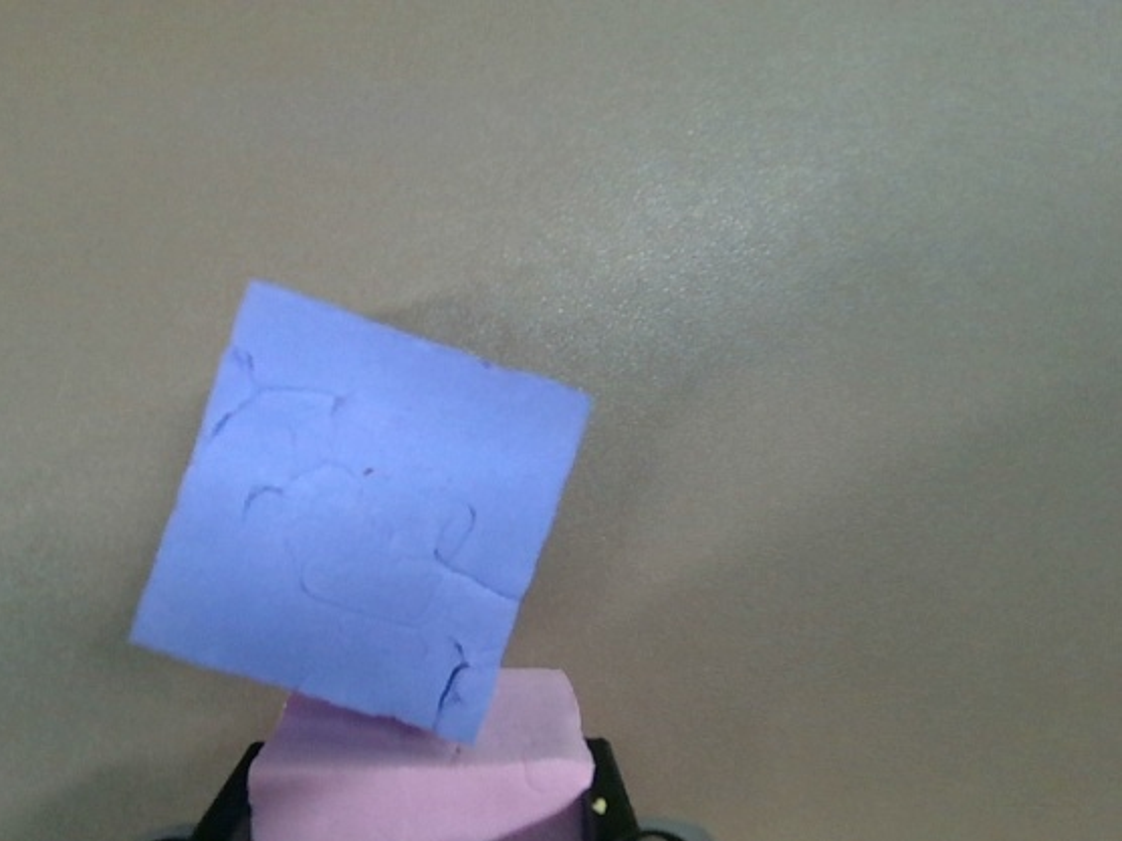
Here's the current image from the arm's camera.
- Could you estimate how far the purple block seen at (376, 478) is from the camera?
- 12.8 centimetres.
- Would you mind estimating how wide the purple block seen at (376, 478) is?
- 5.8 centimetres.
